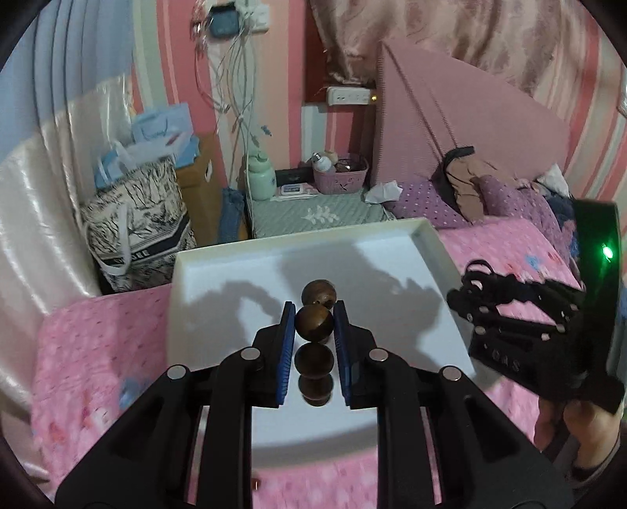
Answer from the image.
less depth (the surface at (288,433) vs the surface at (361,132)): The surface at (288,433)
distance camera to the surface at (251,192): 82.2 cm
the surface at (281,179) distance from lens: 88.2 cm
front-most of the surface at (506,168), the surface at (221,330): The surface at (221,330)
